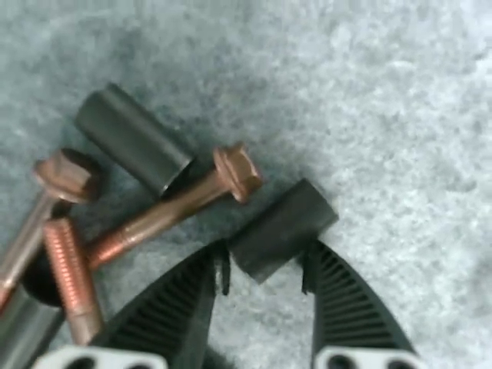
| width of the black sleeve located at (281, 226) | 1.9 cm |
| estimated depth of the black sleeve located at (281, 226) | 11.0 cm |
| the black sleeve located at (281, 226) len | 3.5 cm |
